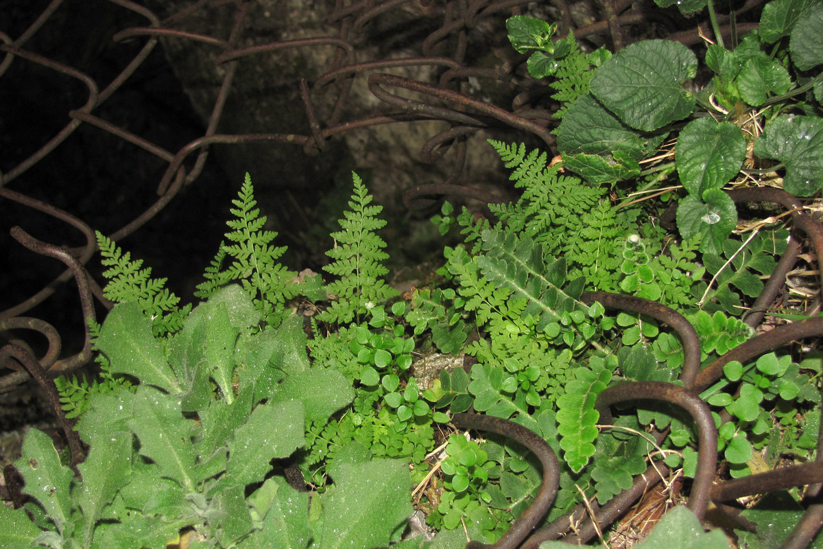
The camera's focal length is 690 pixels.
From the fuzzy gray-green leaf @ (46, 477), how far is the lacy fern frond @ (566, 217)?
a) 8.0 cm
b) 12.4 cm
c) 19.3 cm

c

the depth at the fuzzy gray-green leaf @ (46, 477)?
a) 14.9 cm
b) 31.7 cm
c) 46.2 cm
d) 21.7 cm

d

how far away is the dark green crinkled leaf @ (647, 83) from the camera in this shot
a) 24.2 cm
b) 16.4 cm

a

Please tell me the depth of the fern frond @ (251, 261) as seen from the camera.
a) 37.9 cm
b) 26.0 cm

b

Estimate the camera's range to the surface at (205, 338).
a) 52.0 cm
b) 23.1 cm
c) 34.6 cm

b

